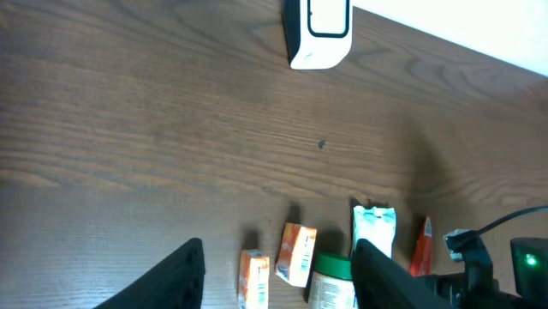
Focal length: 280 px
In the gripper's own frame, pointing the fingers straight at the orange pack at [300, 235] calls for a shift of 3.2 centimetres right and 18.1 centimetres down.
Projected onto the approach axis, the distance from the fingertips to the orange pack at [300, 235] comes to 20.8 centimetres.
